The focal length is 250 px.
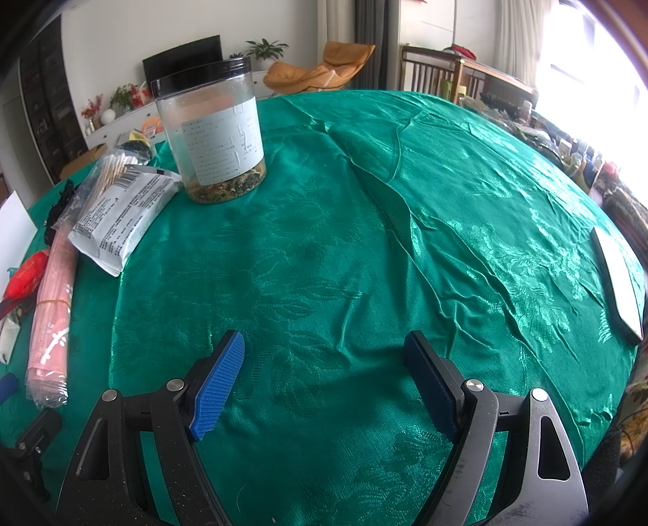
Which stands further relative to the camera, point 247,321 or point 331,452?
point 247,321

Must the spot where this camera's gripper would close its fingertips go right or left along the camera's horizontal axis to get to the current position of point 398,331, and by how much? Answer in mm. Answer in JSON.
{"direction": "right", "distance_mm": 41}

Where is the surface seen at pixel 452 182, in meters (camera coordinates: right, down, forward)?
(0.137, -0.090, 0.227)

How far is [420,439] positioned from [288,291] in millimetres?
109

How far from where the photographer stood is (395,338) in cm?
12.6

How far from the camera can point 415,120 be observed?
0.359 meters

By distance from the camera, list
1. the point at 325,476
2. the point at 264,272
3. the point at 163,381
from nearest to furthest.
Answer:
1. the point at 325,476
2. the point at 163,381
3. the point at 264,272

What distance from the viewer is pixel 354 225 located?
7.20 inches

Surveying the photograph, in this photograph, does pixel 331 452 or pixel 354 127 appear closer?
pixel 331 452

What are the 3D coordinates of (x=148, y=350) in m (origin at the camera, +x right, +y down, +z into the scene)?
(-0.107, 0.050, 0.122)

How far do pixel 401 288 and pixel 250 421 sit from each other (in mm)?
111

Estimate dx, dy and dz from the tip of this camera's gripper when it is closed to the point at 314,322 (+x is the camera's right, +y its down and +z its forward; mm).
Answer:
(-5, -7, 5)

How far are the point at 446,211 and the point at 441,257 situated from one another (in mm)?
60

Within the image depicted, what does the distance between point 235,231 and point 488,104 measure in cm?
107.4

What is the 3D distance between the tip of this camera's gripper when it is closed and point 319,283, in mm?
35

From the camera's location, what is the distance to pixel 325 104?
1.366 feet

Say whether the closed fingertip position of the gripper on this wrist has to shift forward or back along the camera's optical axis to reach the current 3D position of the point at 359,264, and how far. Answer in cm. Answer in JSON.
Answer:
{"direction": "forward", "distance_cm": 3.0}

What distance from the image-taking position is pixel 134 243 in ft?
0.585

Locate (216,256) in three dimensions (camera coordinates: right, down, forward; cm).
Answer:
(-7.4, -0.8, 16.8)

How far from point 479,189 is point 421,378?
0.226m

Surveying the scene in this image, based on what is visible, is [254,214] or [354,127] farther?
[354,127]

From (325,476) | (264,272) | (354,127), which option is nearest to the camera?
(325,476)

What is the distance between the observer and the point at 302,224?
18.5 centimetres

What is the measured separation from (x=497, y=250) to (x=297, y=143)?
250 millimetres

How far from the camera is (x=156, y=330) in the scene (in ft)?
0.429

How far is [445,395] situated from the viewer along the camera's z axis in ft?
0.222

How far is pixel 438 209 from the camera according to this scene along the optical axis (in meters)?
0.195
